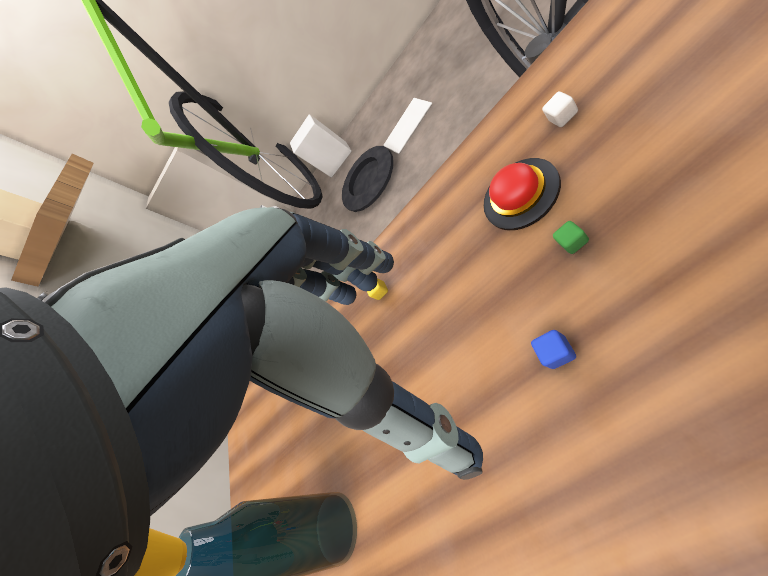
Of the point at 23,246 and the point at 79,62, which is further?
the point at 79,62

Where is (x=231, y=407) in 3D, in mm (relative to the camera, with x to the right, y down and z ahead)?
(-30, 23, 69)

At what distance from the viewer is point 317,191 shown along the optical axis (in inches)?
85.28

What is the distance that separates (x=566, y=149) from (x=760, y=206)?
0.133 metres

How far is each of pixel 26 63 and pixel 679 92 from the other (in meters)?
2.578

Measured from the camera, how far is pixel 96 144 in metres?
1.998

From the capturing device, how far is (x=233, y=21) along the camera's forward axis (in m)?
1.831

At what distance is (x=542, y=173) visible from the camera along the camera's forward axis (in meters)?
0.293

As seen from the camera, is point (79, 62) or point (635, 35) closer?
point (635, 35)

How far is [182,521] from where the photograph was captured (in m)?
1.212

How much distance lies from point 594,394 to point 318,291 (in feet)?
0.621

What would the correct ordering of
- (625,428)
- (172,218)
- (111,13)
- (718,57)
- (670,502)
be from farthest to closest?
(172,218) → (111,13) → (718,57) → (625,428) → (670,502)

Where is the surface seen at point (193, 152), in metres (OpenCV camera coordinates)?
(-1.153, -0.820, 2.129)

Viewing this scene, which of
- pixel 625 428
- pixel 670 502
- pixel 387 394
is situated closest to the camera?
pixel 387 394

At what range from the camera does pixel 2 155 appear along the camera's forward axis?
68.78 inches

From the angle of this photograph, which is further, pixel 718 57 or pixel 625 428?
pixel 718 57

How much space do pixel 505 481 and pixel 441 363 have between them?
0.102 metres

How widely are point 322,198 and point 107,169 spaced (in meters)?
1.270

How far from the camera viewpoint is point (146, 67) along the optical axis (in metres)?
1.842

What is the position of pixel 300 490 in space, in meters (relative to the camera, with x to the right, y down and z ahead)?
(-0.093, 0.227, 0.394)

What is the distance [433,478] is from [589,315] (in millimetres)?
176

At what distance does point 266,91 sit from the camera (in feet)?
6.880

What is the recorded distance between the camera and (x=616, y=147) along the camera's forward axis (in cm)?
26.7
